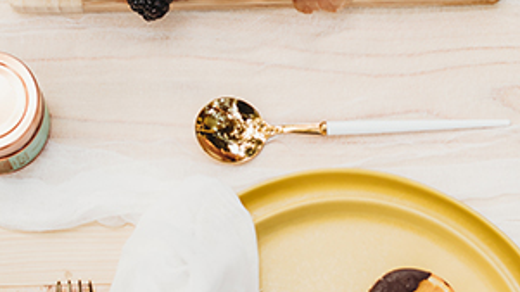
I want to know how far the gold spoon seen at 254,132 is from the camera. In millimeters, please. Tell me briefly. I'd estimate 898 millimeters.
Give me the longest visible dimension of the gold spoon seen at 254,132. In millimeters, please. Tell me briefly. Around 185 millimeters long.
